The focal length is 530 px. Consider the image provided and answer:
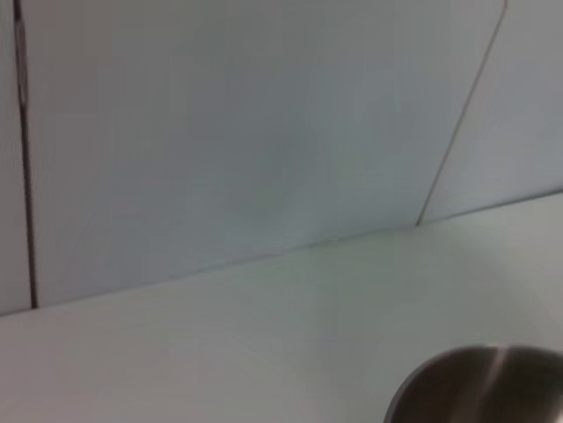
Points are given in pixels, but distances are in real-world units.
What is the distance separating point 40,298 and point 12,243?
5.4 centimetres

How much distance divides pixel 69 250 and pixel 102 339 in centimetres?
6.8

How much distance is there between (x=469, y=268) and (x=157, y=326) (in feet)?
1.052

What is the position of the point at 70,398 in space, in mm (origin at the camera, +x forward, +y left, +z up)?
(342, 129, -117)

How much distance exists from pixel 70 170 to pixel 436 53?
0.311 meters

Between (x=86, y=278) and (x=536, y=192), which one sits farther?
(x=536, y=192)

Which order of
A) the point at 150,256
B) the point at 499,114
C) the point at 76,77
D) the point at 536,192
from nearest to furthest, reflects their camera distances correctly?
the point at 76,77, the point at 150,256, the point at 499,114, the point at 536,192

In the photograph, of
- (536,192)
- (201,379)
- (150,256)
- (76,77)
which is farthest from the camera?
(536,192)

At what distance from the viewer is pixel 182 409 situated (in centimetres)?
34.9

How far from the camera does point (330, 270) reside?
0.504m

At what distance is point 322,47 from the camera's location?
15.52 inches

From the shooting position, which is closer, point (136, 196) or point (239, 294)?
point (136, 196)

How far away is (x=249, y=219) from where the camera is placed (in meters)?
0.460

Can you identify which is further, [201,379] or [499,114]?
[499,114]

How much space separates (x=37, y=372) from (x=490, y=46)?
0.457 meters

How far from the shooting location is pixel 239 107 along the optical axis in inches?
15.25

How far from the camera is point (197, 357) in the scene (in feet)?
1.273

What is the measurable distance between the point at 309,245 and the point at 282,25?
22.6cm

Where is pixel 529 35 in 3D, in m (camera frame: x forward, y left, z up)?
(0.515, -0.241, 0.170)

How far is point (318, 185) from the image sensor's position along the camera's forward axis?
1.571 ft

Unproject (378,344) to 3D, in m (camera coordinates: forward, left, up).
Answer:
(0.433, -0.083, -0.105)

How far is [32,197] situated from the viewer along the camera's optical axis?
0.354 meters

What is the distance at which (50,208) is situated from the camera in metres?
0.362
